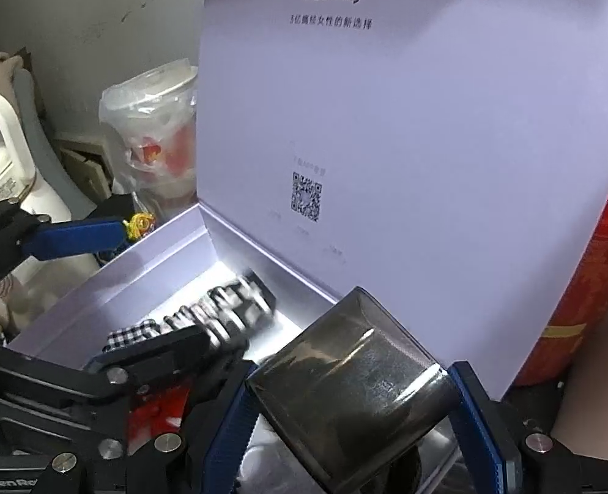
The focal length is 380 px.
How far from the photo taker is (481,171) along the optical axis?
0.340ft

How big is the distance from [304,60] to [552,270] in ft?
0.402

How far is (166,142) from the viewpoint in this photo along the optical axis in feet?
0.916

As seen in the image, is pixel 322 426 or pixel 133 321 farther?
pixel 133 321

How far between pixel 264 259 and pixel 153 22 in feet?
1.627

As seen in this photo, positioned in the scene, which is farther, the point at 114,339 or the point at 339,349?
the point at 114,339

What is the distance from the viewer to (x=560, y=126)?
3.17 inches

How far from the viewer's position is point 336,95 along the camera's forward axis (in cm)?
13.7

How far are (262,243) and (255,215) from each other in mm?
17

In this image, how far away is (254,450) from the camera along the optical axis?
181 mm

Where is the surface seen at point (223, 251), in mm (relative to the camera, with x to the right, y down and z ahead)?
(-58, 3, 267)

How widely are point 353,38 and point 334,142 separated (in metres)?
0.042

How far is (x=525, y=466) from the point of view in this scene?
0.062 meters

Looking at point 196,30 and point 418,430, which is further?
point 196,30

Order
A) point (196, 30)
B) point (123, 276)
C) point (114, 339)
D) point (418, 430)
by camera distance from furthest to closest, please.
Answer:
point (196, 30) → point (123, 276) → point (114, 339) → point (418, 430)

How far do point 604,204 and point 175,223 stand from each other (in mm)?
244

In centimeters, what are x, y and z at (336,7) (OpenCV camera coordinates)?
(0.9, -9.2, 12.3)

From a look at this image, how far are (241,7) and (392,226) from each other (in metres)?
0.136

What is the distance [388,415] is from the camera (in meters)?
0.086

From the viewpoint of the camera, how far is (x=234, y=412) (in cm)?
9.2

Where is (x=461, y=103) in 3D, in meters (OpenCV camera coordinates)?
(0.046, -0.044, 0.101)

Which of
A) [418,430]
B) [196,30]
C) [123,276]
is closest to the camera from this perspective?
[418,430]

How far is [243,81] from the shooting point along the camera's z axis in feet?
0.586
